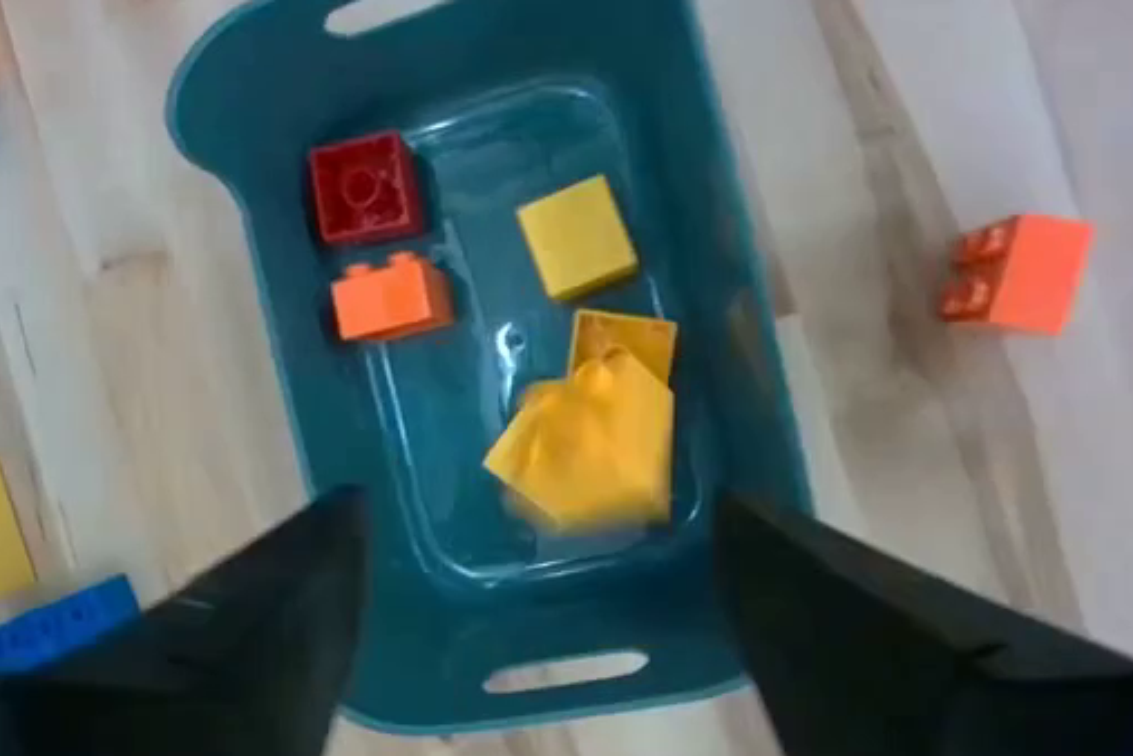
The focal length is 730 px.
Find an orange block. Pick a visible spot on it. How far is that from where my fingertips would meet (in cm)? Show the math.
Where the fingertips would meet: at (555, 522), depth ≈ 10.9 cm
Orange block: at (1015, 269), depth ≈ 20.4 cm
Ahead = object depth − fingertip depth = 20.4 − 10.9 = 9.5 cm
Right of the fingertips ≈ 14.0 cm
Down from the fingertips ≈ -5.5 cm
Distance = √(ahead² + right² + down²) = √(9.5² + 14.0² + (-5.5)²) = 17.8 cm
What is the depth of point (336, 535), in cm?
8.7
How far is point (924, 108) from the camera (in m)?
0.235
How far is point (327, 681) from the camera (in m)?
0.084
